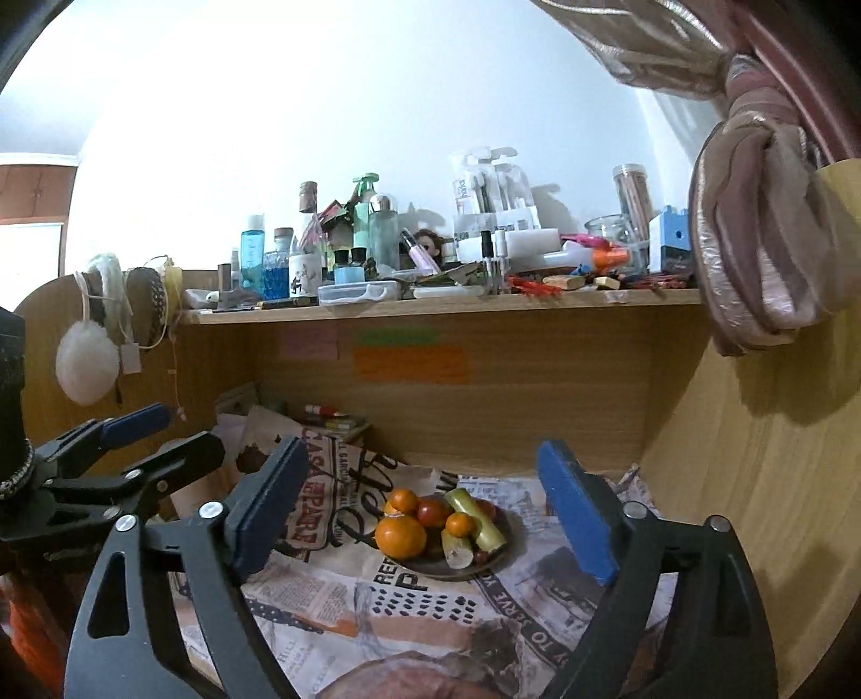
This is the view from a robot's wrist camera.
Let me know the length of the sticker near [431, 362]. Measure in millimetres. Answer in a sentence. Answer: At full length, the sticker near [431, 362] measures close to 205 mm.
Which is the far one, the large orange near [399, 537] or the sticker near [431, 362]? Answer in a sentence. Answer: Between the sticker near [431, 362] and the large orange near [399, 537], the one that lies farther from the camera is the sticker.
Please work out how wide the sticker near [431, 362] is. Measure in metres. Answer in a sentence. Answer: The real-world width of the sticker near [431, 362] is close to 0.062 m.
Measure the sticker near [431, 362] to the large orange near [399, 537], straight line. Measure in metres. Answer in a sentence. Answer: The actual distance between the sticker near [431, 362] and the large orange near [399, 537] is close to 0.290 m.
